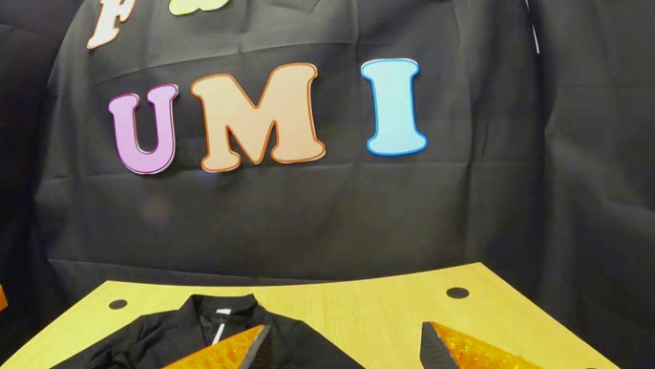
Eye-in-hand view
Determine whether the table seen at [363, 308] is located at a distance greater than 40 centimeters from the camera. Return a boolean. True
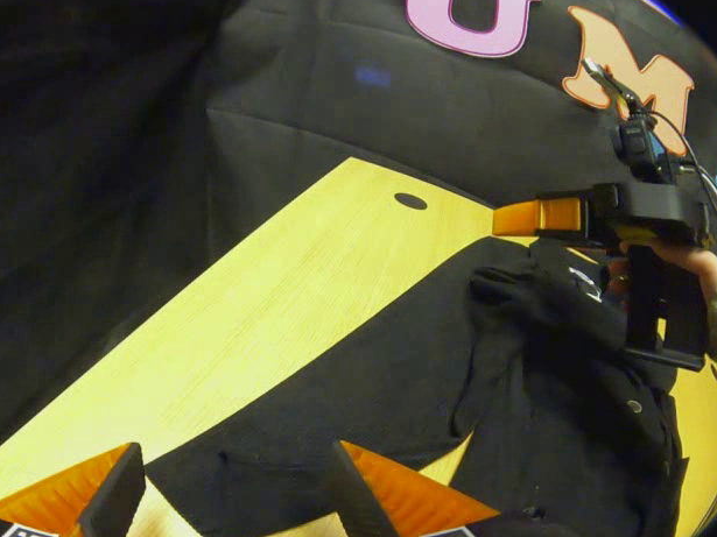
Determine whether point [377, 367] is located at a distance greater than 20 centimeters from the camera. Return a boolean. True
